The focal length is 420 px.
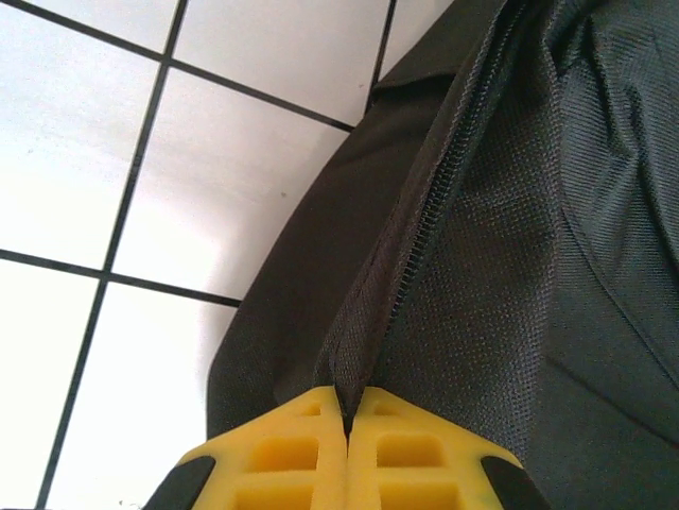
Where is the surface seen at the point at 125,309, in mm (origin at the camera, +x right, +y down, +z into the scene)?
(-92, 23, 182)

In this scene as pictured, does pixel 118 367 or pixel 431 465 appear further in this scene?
pixel 118 367

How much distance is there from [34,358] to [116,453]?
0.053 metres

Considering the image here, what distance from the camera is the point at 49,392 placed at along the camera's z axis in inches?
6.77

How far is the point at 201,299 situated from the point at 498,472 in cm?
15.8

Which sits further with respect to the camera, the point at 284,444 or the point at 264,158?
the point at 264,158

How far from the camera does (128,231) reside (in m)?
0.183

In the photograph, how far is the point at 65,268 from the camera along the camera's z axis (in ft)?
0.572

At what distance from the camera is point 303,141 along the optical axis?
0.690 ft

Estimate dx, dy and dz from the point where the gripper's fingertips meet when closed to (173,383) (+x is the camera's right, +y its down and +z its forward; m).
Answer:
(-0.075, 0.022, 0.095)

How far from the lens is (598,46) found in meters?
0.189

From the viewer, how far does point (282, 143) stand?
207mm

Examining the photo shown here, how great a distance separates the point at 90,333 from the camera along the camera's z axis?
17.7 cm

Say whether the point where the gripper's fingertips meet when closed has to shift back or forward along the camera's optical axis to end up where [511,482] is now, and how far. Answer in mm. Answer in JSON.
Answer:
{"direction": "back", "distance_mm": 35}

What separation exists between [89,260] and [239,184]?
73 mm

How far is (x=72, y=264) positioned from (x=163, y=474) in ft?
0.331

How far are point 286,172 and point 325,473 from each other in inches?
6.51

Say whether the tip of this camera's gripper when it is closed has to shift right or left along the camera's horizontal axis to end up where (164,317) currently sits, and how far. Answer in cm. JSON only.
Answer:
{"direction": "left", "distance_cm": 7.9}

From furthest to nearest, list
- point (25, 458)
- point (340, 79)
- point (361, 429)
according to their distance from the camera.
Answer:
1. point (340, 79)
2. point (25, 458)
3. point (361, 429)

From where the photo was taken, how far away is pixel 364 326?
0.094 meters

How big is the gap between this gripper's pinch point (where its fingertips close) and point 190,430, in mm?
127

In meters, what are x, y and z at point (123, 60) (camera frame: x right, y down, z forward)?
(-0.094, -0.087, 0.182)

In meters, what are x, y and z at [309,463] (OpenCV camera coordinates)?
(-0.005, 0.036, 0.072)

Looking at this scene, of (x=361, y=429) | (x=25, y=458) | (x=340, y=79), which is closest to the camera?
(x=361, y=429)

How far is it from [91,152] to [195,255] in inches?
2.41

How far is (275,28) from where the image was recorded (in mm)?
206
